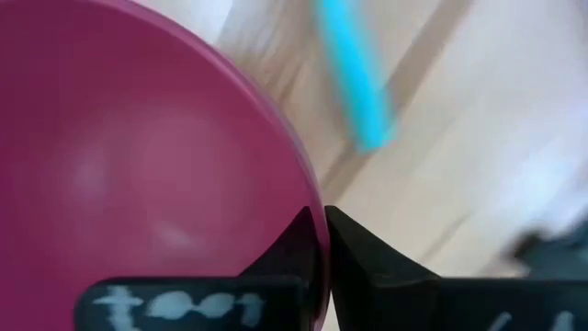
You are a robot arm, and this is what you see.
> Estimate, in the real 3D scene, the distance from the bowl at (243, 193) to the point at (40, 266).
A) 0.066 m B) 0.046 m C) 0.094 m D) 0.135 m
C) 0.094 m
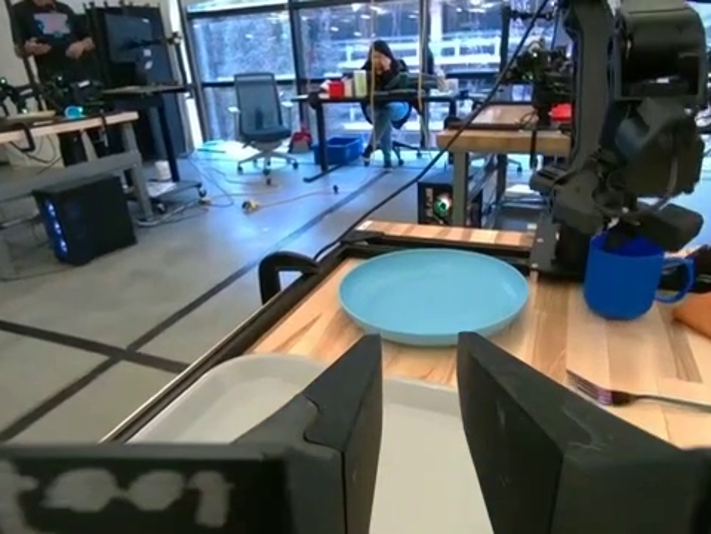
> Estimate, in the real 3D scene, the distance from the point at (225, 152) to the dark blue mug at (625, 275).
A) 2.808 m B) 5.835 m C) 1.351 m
B) 5.835 m
